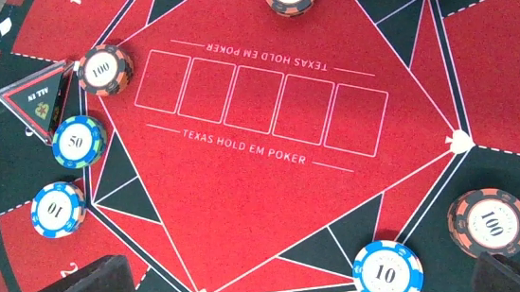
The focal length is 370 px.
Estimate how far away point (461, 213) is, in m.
0.213
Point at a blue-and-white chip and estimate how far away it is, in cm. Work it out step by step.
Pixel: (386, 270)
Edges: (352, 274), (422, 274)
Size in pixels = 422 - 352 = 70 px
True size ≈ 4.2 cm
Distance = focal length × true size / size in pixels = 370 × 4.2 / 70 = 22.2 cm
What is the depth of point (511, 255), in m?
0.206
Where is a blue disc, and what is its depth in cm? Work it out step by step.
Pixel: (58, 210)
Edges: (58, 182), (58, 237)
Size in pixels = 237 - 182 = 55 px
True size ≈ 4.0 cm
Distance = focal length × true size / size in pixels = 370 × 4.0 / 55 = 26.9 cm
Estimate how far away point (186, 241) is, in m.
0.259
